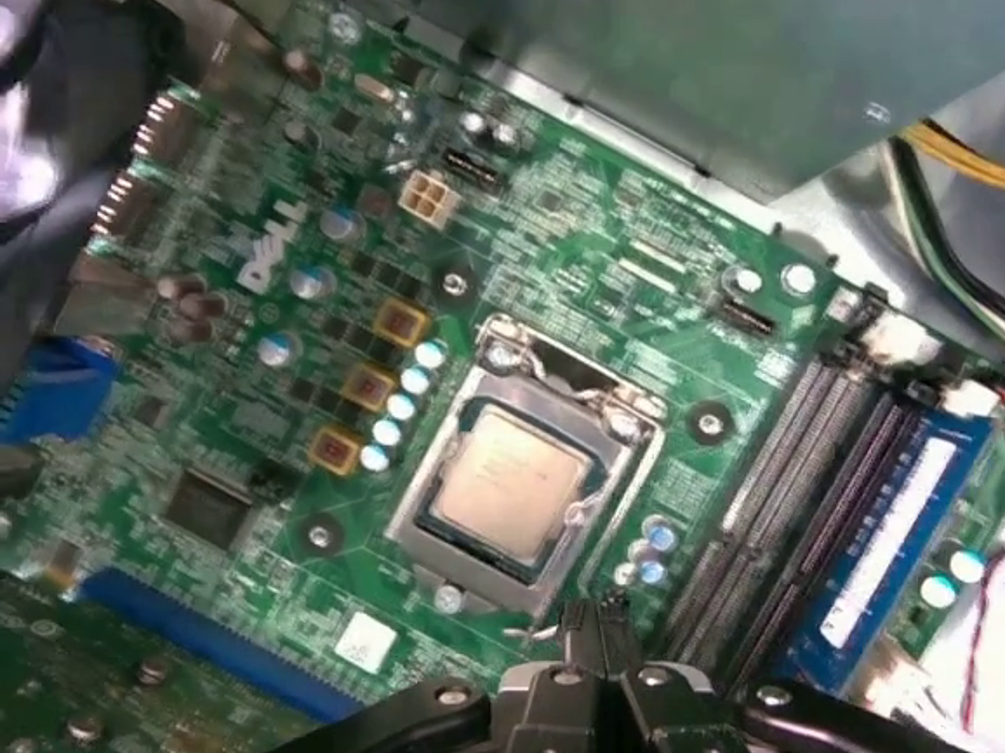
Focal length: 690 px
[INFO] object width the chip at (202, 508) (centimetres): 2.0
